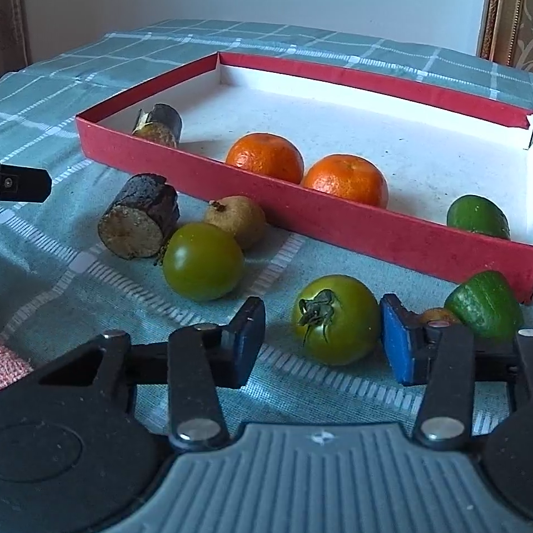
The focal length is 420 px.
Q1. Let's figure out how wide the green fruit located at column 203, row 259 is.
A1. It's about 1.4 inches across.

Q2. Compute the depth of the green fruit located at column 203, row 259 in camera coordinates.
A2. 6.6 inches.

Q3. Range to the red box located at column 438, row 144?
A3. Around 12.5 inches.

